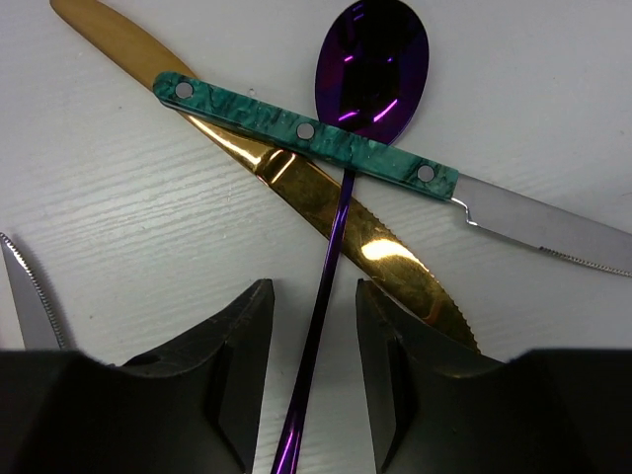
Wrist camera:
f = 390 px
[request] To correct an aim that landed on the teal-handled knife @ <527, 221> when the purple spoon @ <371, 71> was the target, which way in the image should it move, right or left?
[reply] left
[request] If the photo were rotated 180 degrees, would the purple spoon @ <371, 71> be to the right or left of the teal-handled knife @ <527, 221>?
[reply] right
